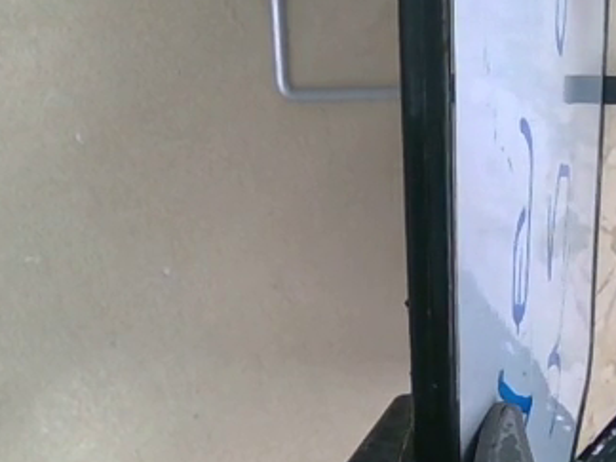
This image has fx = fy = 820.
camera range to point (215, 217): 335 mm.
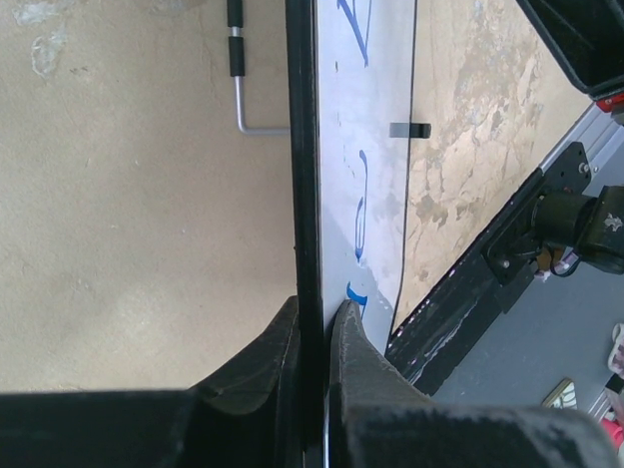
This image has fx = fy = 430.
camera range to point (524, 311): 555 mm.
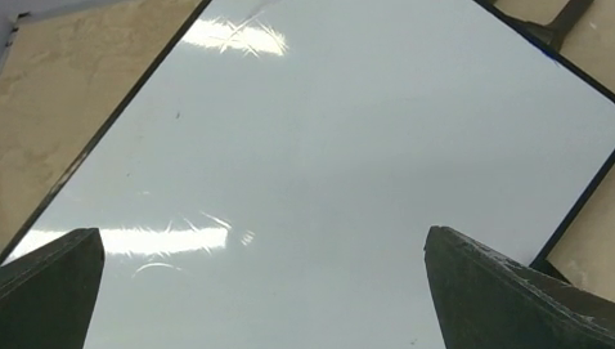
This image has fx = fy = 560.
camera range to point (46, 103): 757 mm.
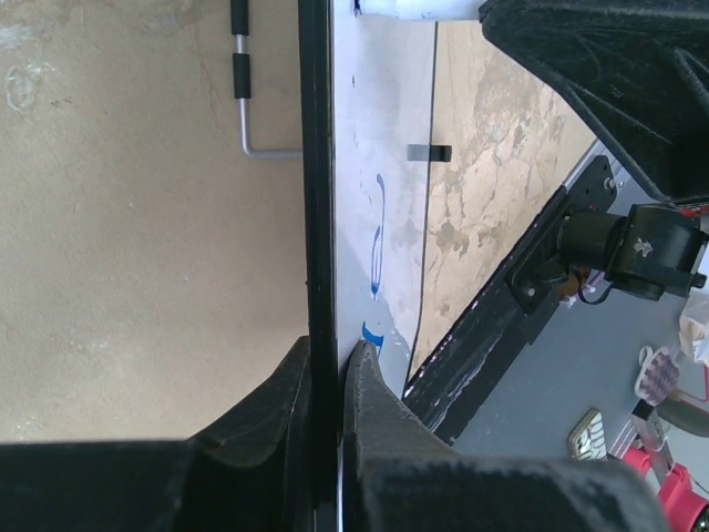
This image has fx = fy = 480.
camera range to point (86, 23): 245 mm.
